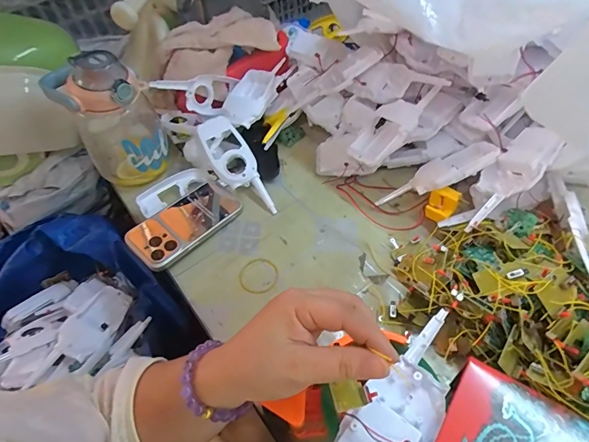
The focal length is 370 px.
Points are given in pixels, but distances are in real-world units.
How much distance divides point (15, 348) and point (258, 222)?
1.249 ft

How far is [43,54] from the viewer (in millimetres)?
644

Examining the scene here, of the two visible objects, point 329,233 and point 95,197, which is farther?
point 95,197

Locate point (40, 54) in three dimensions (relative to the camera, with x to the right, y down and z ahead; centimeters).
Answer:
(-42.9, -28.2, 64.1)

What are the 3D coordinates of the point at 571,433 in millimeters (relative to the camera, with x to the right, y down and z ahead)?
(194, 148, 256)

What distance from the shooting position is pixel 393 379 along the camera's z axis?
32.2 cm

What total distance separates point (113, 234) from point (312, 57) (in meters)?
0.429

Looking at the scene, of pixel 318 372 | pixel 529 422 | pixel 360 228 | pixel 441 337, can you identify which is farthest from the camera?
pixel 360 228

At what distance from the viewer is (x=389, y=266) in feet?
1.498

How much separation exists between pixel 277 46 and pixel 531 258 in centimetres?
48.3

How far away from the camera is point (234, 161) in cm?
59.2

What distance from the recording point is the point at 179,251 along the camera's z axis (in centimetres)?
47.8

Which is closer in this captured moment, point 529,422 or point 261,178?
point 529,422

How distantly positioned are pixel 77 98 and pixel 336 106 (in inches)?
14.09

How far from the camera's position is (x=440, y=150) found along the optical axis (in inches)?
20.24

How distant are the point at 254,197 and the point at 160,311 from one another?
0.744ft

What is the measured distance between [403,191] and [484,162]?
4.10 inches

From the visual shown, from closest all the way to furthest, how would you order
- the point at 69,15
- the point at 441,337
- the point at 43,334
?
1. the point at 441,337
2. the point at 43,334
3. the point at 69,15

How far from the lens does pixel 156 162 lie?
1.857 feet

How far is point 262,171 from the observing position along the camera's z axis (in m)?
0.558

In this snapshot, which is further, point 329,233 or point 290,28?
point 290,28

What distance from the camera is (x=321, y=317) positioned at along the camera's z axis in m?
0.237

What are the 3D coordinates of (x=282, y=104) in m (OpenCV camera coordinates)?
(-0.020, -0.190, 0.609)
